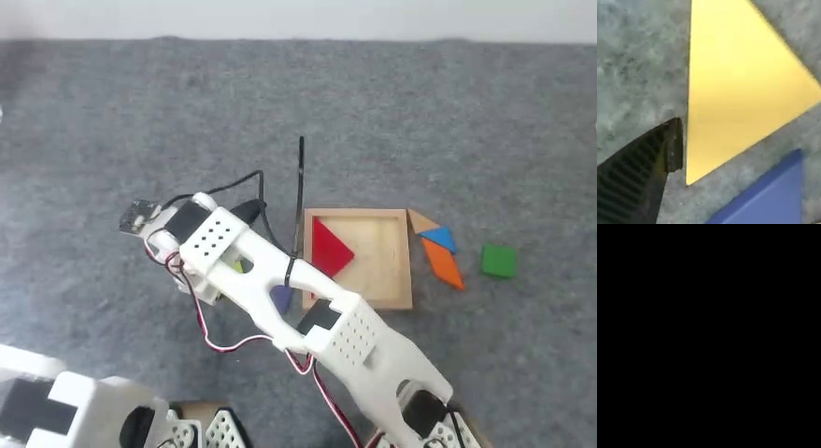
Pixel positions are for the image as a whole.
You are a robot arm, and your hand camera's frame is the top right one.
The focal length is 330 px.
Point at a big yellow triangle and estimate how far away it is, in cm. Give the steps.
Pixel: (734, 69)
Endpoints: (689, 62), (805, 65)
Apparent size = √((805 - 689)² + (65 - 62)²) = 116 px
Real size ≈ 4.2 cm
Depth = focal length × real size / apparent size = 330 × 4.2 / 116 = 11.9 cm
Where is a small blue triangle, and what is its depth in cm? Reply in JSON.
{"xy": [763, 204], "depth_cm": 15.2}
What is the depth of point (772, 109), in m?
0.125
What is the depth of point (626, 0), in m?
0.114
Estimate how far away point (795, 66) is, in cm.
11.8
